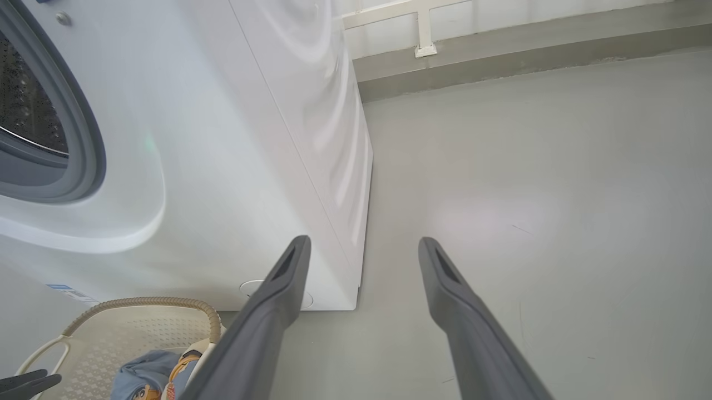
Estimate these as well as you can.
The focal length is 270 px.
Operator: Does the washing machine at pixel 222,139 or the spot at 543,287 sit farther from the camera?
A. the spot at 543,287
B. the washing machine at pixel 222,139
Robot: A
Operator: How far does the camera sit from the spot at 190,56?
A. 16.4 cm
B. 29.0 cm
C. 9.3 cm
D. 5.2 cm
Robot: A
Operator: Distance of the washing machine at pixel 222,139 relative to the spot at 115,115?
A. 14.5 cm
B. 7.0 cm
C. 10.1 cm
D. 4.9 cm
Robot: C
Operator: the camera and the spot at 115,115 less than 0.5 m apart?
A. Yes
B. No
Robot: A
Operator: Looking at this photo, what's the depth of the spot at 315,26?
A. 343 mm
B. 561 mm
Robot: A
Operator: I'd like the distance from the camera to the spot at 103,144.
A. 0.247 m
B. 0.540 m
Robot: A
